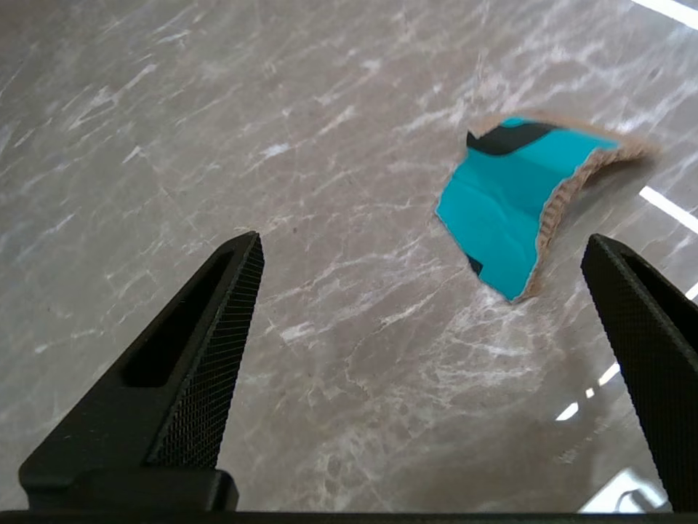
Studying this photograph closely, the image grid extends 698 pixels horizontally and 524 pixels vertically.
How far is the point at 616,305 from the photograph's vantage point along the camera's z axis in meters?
0.112

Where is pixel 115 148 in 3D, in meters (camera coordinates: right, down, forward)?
(-0.166, -0.081, 0.350)

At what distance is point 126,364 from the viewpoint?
0.087 metres

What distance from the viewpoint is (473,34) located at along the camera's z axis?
27.1cm

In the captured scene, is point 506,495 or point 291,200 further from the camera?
point 291,200

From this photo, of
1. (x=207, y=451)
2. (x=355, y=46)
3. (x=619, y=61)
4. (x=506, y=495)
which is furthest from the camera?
(x=355, y=46)

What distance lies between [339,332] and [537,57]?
181 mm

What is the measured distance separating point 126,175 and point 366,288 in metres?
0.205

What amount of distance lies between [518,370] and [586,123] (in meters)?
0.126

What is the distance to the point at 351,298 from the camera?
0.752 ft

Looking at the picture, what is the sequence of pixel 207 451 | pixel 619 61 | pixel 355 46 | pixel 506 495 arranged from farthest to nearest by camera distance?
pixel 355 46
pixel 619 61
pixel 506 495
pixel 207 451

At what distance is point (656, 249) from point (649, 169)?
0.131 ft

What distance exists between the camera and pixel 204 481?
66 millimetres

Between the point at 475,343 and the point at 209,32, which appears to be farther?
the point at 209,32

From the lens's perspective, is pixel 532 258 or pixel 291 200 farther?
pixel 291 200

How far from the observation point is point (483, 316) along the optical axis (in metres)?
0.202

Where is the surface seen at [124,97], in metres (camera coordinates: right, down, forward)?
(-0.169, -0.124, 0.371)

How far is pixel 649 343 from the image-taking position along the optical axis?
0.317ft

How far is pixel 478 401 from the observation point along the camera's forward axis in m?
0.188

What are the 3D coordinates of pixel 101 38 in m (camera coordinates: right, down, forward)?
(-0.207, -0.187, 0.411)

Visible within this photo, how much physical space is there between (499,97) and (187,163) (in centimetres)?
19.9

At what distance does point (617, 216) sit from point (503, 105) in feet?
0.281

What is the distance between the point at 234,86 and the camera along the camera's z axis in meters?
0.329
